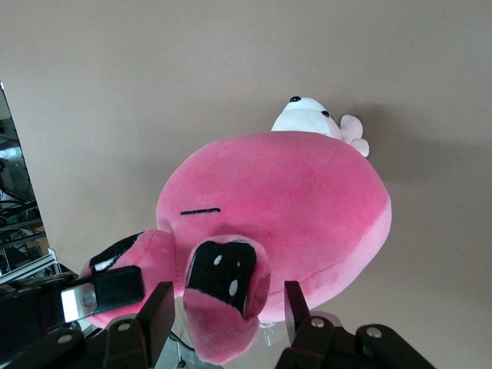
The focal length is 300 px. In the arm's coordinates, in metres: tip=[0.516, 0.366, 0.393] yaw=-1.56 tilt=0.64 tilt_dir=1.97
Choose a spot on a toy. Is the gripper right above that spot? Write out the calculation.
Toy: pixel (264, 209)
Spot straight below the gripper: (228, 294)
Error right in the image ≈ 0.002 m
Error up in the image ≈ 0.039 m
Image right, in the arm's axes = (cos(yaw), sin(yaw)) = (cos(-1.56), sin(-1.56)) = (0.011, -1.000)
Image up, in the arm's axes = (-sin(yaw), cos(yaw)) = (1.000, 0.011)
Move = error right · image right + error up · image up = 0.002 · (0.011, -1.000) + 0.039 · (1.000, 0.011) = (0.039, -0.002) m
Goal = tip + move = (0.516, 0.366) + (0.039, -0.002) = (0.555, 0.364) m
Distance to move = √(0.039² + (-0.002)²) = 0.039 m
Lined up (within 0.02 m)? 0.039 ≥ 0.02, so no
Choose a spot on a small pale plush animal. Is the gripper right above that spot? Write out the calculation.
Small pale plush animal: pixel (303, 114)
Spot straight below the gripper: (228, 294)
Error right in the image ≈ -0.066 m, ignoring height (the point only appears right of the landing spot because of the viewpoint)
Error up in the image ≈ 0.071 m
Image right, in the arm's axes = (cos(yaw), sin(yaw)) = (cos(-1.56), sin(-1.56)) = (0.011, -1.000)
Image up, in the arm's axes = (-sin(yaw), cos(yaw)) = (1.000, 0.011)
Move = error right · image right + error up · image up = -0.066 · (0.011, -1.000) + 0.071 · (1.000, 0.011) = (0.070, 0.067) m
Goal = tip + move = (0.516, 0.366) + (0.070, 0.067) = (0.586, 0.433) m
Distance to move = √(0.070² + 0.067²) = 0.097 m
Lined up (within 0.02 m)? 0.097 ≥ 0.02, so no
